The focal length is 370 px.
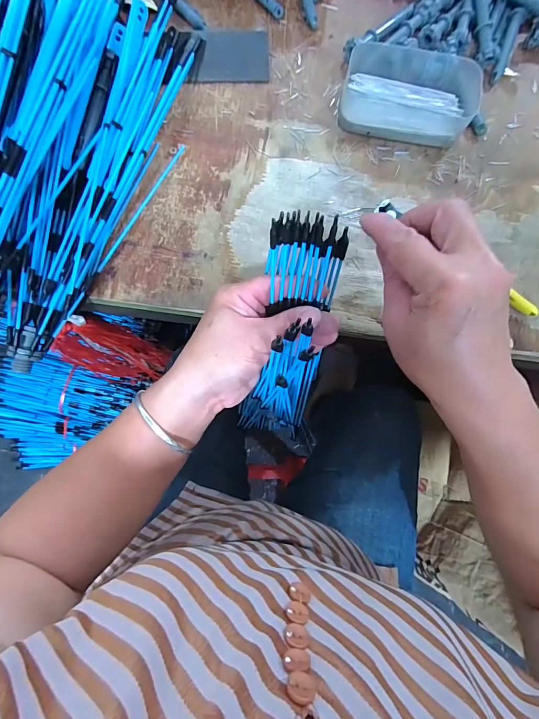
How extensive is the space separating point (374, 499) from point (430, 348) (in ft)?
0.98

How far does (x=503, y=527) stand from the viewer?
238 millimetres

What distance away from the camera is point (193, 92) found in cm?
35.2

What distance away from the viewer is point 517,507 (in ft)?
0.72

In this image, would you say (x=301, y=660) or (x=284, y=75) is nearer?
(x=301, y=660)

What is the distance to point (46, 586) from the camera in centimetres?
23.6

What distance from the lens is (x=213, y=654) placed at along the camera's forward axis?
161 mm

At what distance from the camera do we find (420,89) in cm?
35.6

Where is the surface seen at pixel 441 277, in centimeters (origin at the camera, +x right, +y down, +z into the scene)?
(8.4, -4.0, 17.9)

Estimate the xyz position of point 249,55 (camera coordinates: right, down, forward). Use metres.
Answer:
(-0.018, -0.287, 0.344)

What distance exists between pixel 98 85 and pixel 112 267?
140mm

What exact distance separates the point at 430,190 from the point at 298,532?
339 mm

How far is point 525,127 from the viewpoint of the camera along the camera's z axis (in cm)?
36.7

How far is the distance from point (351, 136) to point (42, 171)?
0.27 meters

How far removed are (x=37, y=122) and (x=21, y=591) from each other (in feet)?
1.03

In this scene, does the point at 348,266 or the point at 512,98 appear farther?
the point at 512,98

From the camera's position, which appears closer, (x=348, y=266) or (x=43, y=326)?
(x=43, y=326)

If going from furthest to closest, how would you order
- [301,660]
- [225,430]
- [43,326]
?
[225,430], [43,326], [301,660]

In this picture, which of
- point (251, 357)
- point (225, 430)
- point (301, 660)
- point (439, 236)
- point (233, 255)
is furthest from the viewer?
point (225, 430)

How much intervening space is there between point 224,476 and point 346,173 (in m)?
0.37

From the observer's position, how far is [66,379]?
812mm

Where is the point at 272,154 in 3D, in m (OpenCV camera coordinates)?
(0.003, -0.193, 0.344)

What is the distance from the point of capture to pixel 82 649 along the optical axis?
0.544ft
